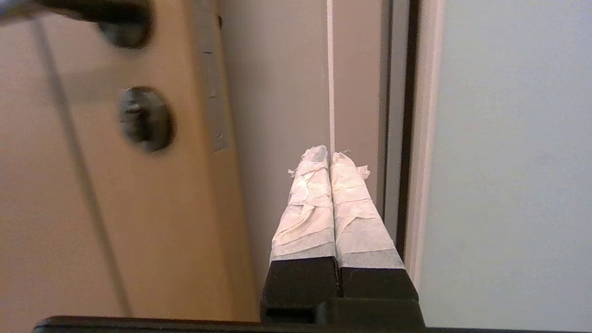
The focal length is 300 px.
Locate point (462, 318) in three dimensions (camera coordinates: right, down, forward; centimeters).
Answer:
(21.8, 19.4, 38.9)

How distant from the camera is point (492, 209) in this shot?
0.332 m

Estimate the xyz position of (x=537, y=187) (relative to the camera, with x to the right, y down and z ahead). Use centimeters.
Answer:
(24.8, 1.8, 30.6)

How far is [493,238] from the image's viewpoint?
0.341m

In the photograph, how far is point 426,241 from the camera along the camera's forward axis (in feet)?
1.243

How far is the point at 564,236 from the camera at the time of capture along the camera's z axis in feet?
1.014

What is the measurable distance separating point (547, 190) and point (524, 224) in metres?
0.043

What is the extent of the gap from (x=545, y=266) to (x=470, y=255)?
2.82 inches

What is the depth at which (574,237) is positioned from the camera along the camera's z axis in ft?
1.002

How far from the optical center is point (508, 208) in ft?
1.064

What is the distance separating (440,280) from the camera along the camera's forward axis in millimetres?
386

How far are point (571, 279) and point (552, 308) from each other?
43 millimetres

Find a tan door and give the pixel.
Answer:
(70, 208)

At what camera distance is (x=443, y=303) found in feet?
1.292
